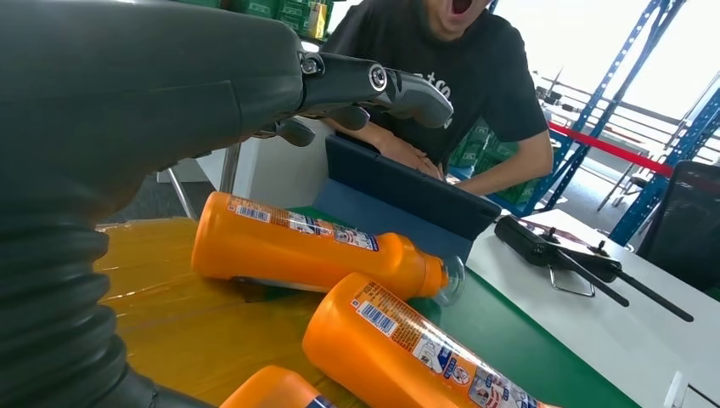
Estimate depth: pixel 430,74. Measure in centimeters.

82.8 centimetres.

Give the depth of pixel 475,391 relative to the camera. Measure in centimeters.

25.5 centimetres.

Please compute the straight-line distance between pixel 447,76 and pixel 430,74. Measure in centimeters.

4.0 centimetres.

Taking 200 centimetres as the threshold, is pixel 473,46 beyond it from the camera? (Y/N)

N.

